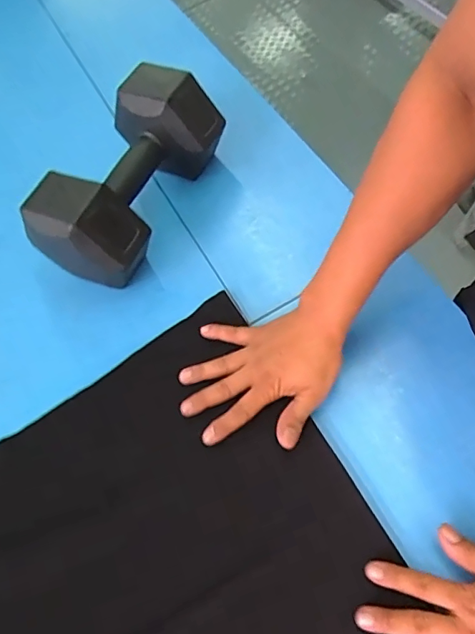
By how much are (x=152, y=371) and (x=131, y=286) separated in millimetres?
116

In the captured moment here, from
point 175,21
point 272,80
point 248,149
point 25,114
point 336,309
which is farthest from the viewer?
point 272,80

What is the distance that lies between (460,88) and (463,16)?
4.8 cm

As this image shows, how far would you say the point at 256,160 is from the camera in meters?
0.68

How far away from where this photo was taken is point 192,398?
0.50 meters

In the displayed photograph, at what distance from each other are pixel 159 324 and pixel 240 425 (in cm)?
18.4

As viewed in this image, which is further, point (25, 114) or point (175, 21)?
point (25, 114)

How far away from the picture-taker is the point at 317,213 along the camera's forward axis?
2.034 ft

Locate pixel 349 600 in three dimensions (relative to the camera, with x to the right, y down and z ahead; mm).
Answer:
(93, 233, 388)

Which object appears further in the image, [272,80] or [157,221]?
[272,80]

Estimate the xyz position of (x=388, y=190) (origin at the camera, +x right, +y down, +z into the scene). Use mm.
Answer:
(132, -110, 417)

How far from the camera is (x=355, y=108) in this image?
203.7cm

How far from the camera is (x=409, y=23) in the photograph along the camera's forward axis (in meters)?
1.95

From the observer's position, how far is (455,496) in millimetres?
431

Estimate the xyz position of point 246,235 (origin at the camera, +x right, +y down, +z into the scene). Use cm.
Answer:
(1.3, -10.3, 62.6)

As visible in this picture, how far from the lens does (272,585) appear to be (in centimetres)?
40.1

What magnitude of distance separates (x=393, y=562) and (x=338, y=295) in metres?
0.24

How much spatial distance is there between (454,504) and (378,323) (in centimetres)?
19.8

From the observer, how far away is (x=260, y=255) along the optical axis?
0.61 m

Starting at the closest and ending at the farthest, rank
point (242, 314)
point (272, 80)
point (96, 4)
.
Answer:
point (242, 314) → point (96, 4) → point (272, 80)

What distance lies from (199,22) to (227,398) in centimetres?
224.6

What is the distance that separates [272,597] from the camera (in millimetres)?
395

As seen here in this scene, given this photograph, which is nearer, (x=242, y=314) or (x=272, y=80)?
(x=242, y=314)
